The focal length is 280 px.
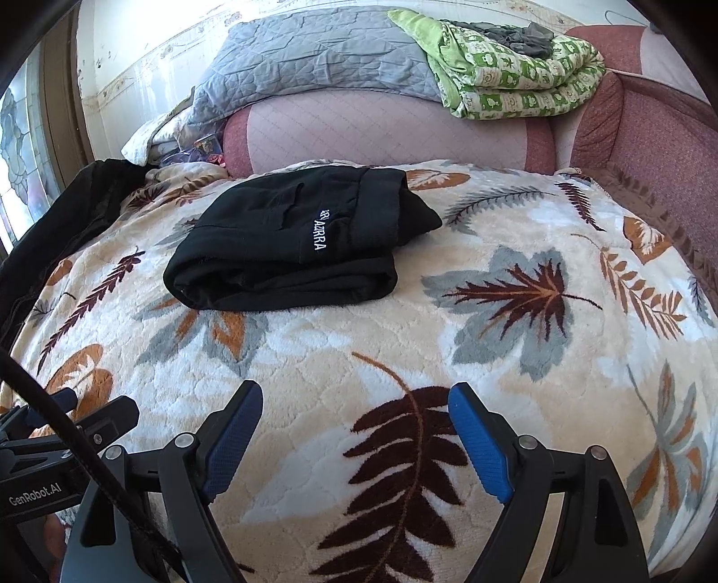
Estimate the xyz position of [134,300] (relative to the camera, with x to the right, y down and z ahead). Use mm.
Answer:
(-231, -9, 222)

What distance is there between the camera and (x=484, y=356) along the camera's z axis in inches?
5.99

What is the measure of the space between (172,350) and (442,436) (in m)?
0.190

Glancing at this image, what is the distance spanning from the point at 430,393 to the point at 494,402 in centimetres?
3.7

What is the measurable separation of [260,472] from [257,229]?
165 mm

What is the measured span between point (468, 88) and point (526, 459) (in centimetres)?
53.9

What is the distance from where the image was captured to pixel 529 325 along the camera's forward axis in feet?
0.536

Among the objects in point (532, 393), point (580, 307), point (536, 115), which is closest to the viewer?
point (532, 393)

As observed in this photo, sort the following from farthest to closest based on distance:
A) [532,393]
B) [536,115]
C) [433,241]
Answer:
[536,115] → [433,241] → [532,393]

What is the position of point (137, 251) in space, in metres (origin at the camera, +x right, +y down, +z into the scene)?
(-0.317, -0.084, 0.303)

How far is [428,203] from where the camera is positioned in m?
0.309

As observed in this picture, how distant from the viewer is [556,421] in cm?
11.1

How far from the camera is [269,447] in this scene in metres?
0.121

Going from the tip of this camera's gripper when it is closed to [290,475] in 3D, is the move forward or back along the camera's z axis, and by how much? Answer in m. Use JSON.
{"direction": "back", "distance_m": 0.019}

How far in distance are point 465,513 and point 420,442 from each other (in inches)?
1.70

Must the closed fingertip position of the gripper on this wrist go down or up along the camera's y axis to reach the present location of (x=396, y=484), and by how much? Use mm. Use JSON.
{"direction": "down", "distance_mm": 42}

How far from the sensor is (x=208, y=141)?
0.513 m

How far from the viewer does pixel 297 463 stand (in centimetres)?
11.5

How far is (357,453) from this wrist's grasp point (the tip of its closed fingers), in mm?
34

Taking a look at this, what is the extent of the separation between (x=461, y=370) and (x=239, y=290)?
6.35 inches

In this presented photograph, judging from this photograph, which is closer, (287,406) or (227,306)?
(287,406)

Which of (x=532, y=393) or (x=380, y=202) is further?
(x=380, y=202)

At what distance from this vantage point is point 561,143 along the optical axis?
1.379 feet

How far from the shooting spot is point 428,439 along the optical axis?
120mm

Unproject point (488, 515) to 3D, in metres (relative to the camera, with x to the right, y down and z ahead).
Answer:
(0.059, 0.092, 0.085)

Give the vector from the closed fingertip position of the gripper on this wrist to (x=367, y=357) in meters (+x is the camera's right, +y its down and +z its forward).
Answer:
(0.006, -0.008, 0.033)
